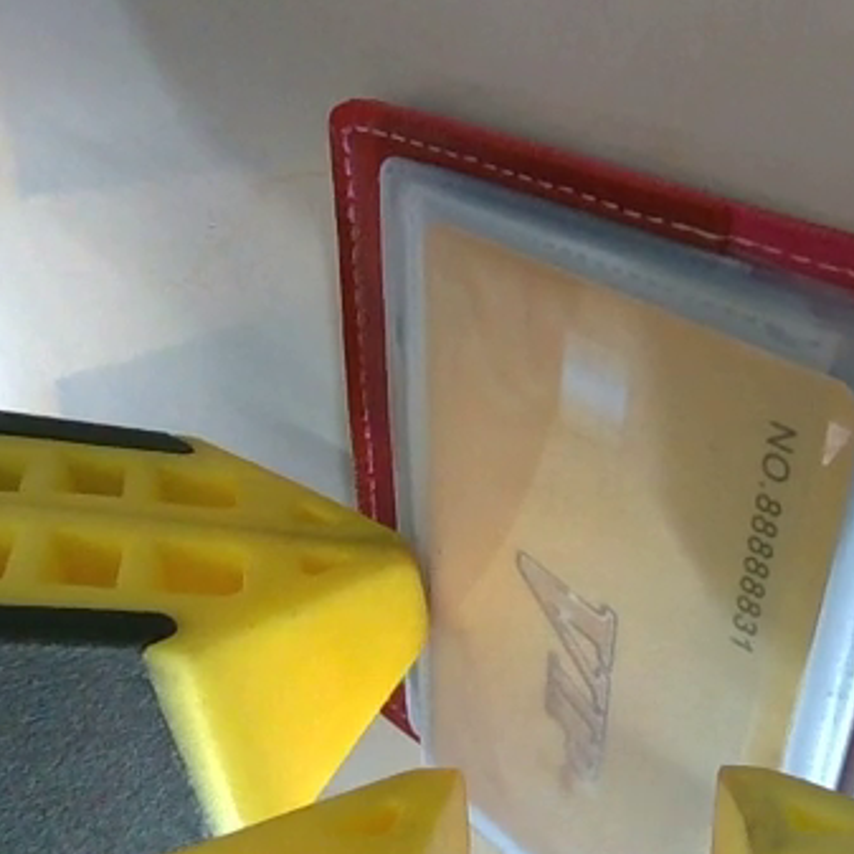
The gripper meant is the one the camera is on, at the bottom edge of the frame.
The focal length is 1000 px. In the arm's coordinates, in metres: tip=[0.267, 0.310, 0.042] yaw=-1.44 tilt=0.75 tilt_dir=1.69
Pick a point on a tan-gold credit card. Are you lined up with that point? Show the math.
Tan-gold credit card: at (629, 480)
Going straight down, the gripper lands at: (700, 730)
Gap right in the image ~ -0.011 m
Gap up in the image ~ 0.026 m
Image right, in the arm's axes = (cos(yaw), sin(yaw)) = (cos(-1.44), sin(-1.44)) = (0.130, -0.991)
Image up, in the arm's axes = (-sin(yaw), cos(yaw)) = (0.991, 0.130)
Move = gap right * image right + gap up * image up = -0.011 * (0.130, -0.991) + 0.026 * (0.991, 0.130) = (0.024, 0.014) m
Goal = tip + move = (0.267, 0.310) + (0.024, 0.014) = (0.291, 0.324) m
Distance to move = sqrt(0.024**2 + 0.014**2) = 0.028 m
Lined up (within 0.02 m)? 0.028 >= 0.02, so no
